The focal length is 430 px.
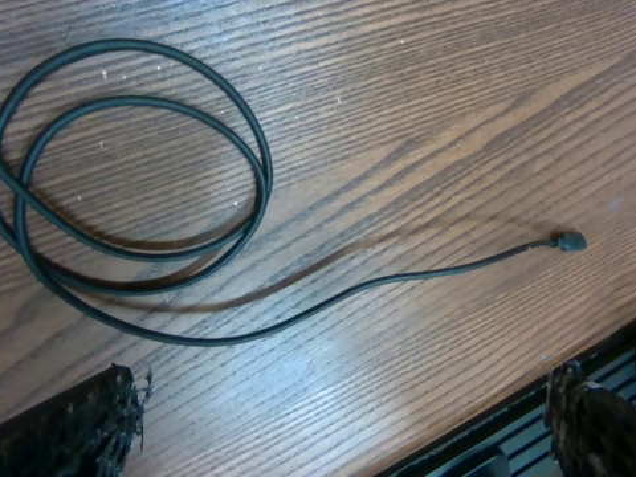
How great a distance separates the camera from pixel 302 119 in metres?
0.202

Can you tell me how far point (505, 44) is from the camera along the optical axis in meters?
0.220

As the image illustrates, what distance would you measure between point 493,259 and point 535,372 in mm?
110

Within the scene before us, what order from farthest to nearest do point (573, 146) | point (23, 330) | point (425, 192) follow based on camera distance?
point (573, 146) → point (425, 192) → point (23, 330)

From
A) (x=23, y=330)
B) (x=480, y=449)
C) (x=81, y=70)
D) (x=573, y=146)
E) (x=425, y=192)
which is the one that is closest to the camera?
(x=81, y=70)

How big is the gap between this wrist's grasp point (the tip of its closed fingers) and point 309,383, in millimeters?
161

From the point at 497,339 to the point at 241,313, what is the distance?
174mm

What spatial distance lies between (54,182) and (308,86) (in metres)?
0.113

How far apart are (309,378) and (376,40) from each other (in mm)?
182

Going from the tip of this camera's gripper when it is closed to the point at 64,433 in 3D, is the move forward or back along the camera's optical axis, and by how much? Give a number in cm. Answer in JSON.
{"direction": "back", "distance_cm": 1.9}

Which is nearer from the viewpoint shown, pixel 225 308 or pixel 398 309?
pixel 225 308

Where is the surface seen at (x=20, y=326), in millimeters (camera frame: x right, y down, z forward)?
(-127, 38, 193)

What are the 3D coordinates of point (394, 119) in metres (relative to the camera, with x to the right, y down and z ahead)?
(0.039, -0.060, 0.215)

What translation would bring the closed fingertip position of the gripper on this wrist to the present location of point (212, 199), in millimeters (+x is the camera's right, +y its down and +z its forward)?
(-54, -52, 106)

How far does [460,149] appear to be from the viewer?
23.1 cm

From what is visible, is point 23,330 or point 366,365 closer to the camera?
point 23,330

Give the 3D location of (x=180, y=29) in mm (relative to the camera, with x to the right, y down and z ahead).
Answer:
(-55, -84, 177)

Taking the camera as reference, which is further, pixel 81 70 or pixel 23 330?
pixel 23 330

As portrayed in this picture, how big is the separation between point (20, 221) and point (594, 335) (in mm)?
366

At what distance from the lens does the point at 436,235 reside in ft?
0.799

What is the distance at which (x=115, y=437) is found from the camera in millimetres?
91

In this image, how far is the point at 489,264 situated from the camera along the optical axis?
26.2 centimetres

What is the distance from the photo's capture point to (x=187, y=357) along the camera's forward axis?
22.1 cm

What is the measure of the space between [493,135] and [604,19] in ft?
0.313

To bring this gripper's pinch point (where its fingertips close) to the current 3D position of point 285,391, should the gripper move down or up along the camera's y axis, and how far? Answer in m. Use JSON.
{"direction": "down", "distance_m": 0.053}

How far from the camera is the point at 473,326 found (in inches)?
10.75

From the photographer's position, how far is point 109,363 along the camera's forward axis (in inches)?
8.26
